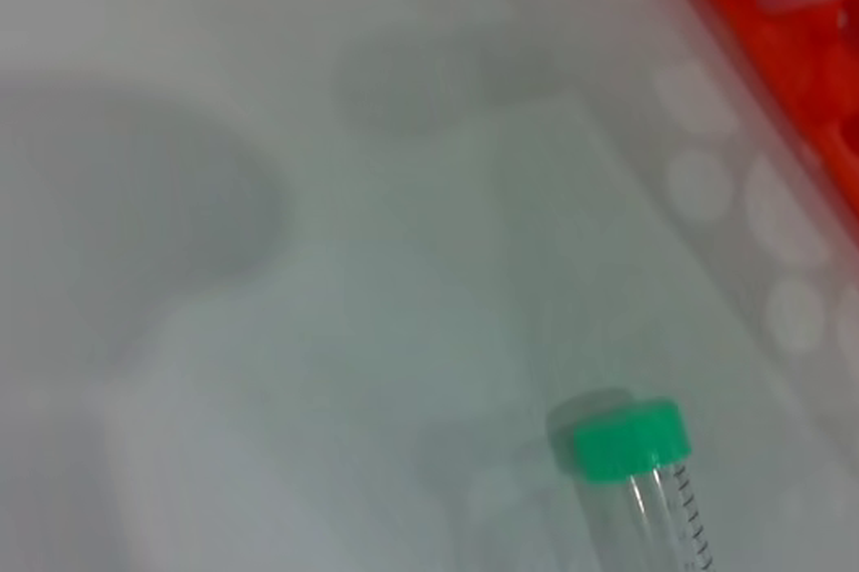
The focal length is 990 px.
The estimated length of the green cap is 21 mm.
The green cap sits 185 mm from the camera.
